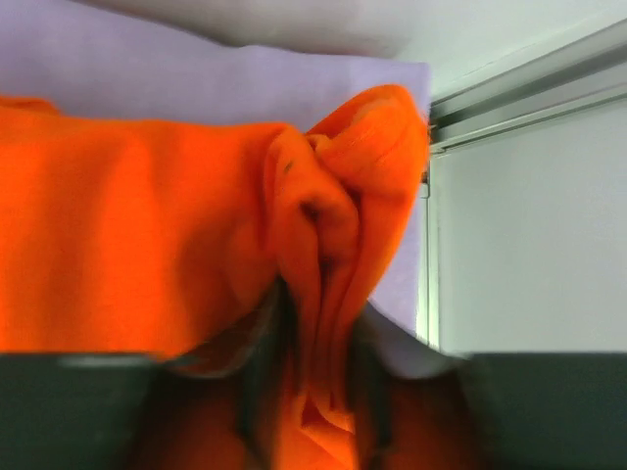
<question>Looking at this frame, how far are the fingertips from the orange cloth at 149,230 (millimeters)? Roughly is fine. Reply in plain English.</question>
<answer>Roughly 64 mm.</answer>
